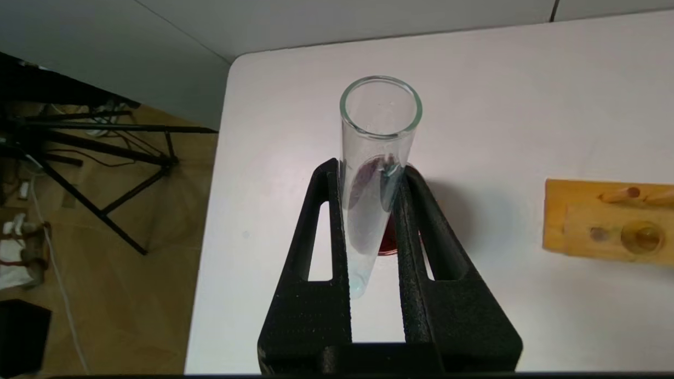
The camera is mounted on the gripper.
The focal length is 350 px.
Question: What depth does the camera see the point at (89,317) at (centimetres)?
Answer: That's 169.9 centimetres.

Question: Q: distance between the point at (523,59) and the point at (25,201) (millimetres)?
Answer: Roughly 2658 millimetres.

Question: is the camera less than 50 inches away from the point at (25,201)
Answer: No

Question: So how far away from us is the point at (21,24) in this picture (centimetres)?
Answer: It's roughly 48.0 centimetres from the lens.

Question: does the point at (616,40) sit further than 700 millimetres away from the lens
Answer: No

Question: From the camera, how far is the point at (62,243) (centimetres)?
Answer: 187.2 centimetres, roughly.

